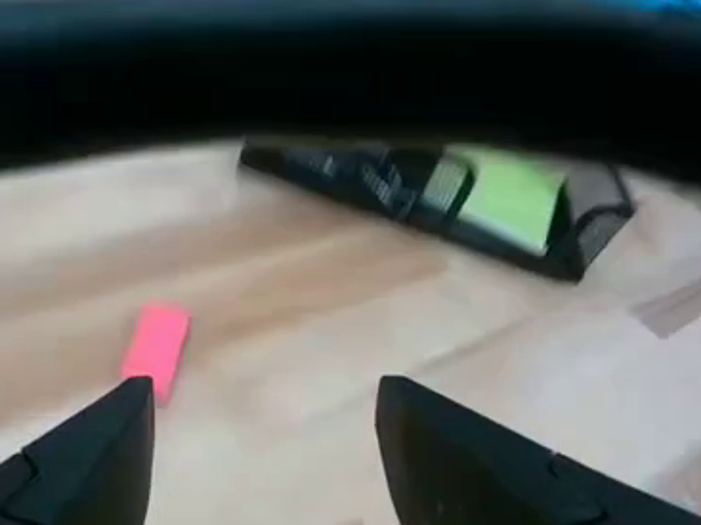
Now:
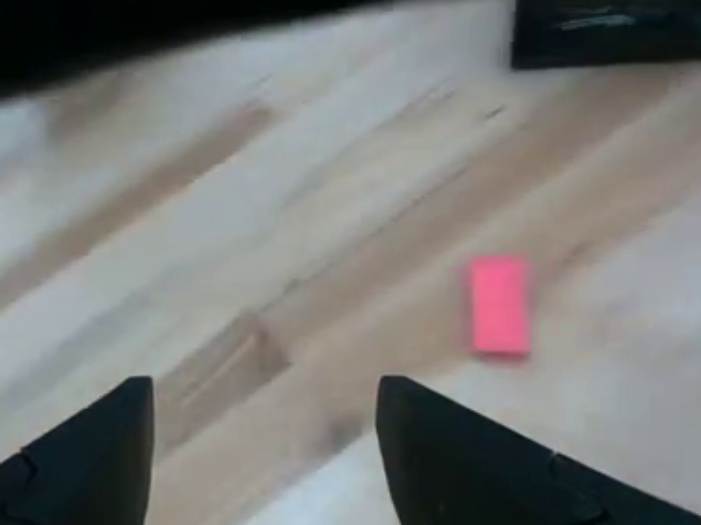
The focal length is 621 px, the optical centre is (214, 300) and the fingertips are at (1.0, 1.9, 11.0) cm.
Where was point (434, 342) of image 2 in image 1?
[81, 368]
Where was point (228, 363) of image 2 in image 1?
out of view
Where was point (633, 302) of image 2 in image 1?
[267, 379]
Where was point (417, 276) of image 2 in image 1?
[89, 306]
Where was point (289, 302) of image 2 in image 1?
out of view
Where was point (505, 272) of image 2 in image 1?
[173, 324]
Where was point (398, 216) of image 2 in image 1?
[92, 250]
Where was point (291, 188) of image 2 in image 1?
[3, 198]
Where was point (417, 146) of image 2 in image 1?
[136, 199]
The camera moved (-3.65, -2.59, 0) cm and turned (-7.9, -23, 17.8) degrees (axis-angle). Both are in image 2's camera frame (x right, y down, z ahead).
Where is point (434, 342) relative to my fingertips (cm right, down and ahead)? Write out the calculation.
In image 1: (81, 368)
Lens distortion: small
Without the rotation = (81, 368) rotated by (7.9, 23, -17.8) degrees = (344, 281)
Shift in x = 344 - 434 = -90 px
Pixels from centre = 344 - 214 = 130 px
Depth = (focal length · move right - pixels from centre · move ahead) / shift = (621 · (-3.65) - 130 · 0) / (-90) = (-2266.65 - 0) / (-90) = -2266.65 / (-90) = 25.2 cm
Right of the camera = (x - centre x) · depth / focal length = (434 - 214) · 25.2 / 621 = 8.9 cm
Down from the camera = (y - centre y) · depth / focal length = (342 - 300) · 25.2 / 621 = 1.7 cm
Offset = (right, down, depth) - fingertips = (8.9, 1.7, 25.2) - (1.0, 1.9, 11.0) = (7.9, -0.2, 14.2) cm
Between the fingers? no
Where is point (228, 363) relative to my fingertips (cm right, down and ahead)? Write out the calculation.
In image 1: out of view, so can't triangulate
Estimated depth ≈ 28.3 cm
Right of the camera = (x - centre x) · depth / focal length = (228 - 214) · 28.3 / 621 = 0.6 cm
Down from the camera = (y - centre y) · depth / focal length = (363 - 300) · 28.3 / 621 = 2.9 cm
Offset = (right, down, depth) - fingertips = (0.6, 2.9, 28.3) - (1.0, 1.9, 11.0) = (-0.4, 1.0, 17.3) cm
Between the fingers? no
